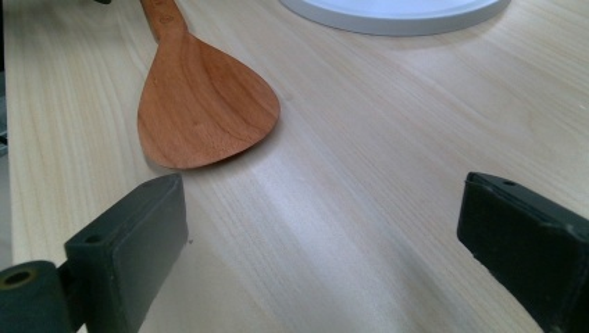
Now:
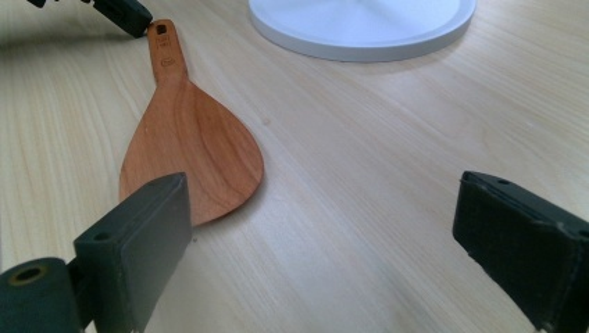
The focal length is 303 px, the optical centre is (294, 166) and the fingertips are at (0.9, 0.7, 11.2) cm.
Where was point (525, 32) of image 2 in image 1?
[578, 6]
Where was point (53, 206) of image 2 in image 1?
[64, 179]
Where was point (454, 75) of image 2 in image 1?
[496, 52]
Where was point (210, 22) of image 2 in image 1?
out of view
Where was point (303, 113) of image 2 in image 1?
[329, 89]
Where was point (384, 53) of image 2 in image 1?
[417, 26]
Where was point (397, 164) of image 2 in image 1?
[432, 147]
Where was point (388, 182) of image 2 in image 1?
[421, 166]
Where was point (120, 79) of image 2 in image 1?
[133, 48]
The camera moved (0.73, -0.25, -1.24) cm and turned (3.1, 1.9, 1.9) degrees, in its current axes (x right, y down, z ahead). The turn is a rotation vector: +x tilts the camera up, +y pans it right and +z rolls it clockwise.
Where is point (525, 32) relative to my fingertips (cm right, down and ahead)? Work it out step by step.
In image 1: (578, 6)
Lens distortion: small, but there's too little parallax to triangulate reliably
Estimated depth ~ 25.0 cm
Right of the camera ~ 19.3 cm
Down from the camera ~ -11.2 cm
From the fingertips = (right, down, depth) - fingertips = (19.3, -11.2, 25.0) - (0.9, 0.7, 11.2) = (18.4, -11.9, 13.8) cm
Would closing now pinch that exact spot? no
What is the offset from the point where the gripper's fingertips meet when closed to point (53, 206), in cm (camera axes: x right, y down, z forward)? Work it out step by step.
In image 1: (64, 179)
Lens distortion: small
Corrected for the turn = (64, 179) rotated by (-3.1, -1.9, -1.9) degrees = (47, 204)
Disparity in x = 47 - 53 = -6 px, too small to triangulate
Estimated depth ~ 16.0 cm
Right of the camera = (x - centre x) * depth / focal length = (53 - 294) * 16.0 / 303 = -12.7 cm
Down from the camera = (y - centre y) * depth / focal length = (206 - 166) * 16.0 / 303 = 2.1 cm
From the fingertips = (right, down, depth) - fingertips = (-12.7, 2.1, 16.0) - (0.9, 0.7, 11.2) = (-13.6, 1.4, 4.8) cm
Would closing now pinch that exact spot? no
